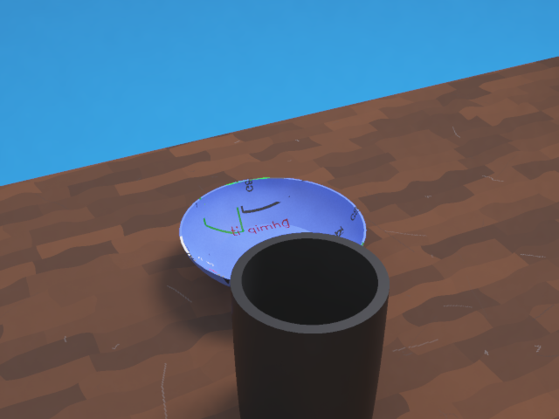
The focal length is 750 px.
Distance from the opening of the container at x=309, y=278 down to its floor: 6cm
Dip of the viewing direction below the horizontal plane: 34 deg
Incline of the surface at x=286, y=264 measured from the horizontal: 90 deg
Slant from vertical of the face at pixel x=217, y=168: 90 deg
